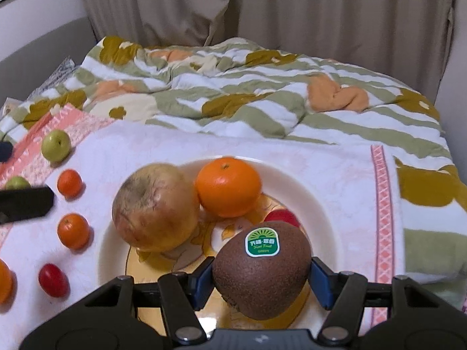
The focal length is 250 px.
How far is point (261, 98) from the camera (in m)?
0.725
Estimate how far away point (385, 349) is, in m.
0.046
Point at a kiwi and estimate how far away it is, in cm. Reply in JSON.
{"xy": [261, 271], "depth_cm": 11.4}
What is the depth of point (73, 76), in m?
0.848
